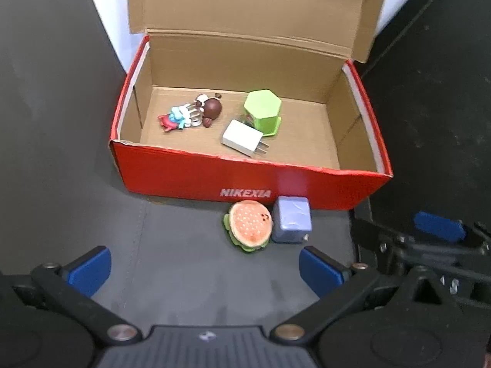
<question>Please check if the white charger's width goes beyond 7cm. Answer yes or no.</question>
<answer>No.</answer>
<question>Looking at this photo, what's the depth of the cardboard box, in centimeters? Roughly is fine. Just the number.</question>
<answer>34</answer>
<question>What's the depth of the white charger in this frame, in centimeters? Roughly is fine. Just the number.</question>
<answer>40</answer>
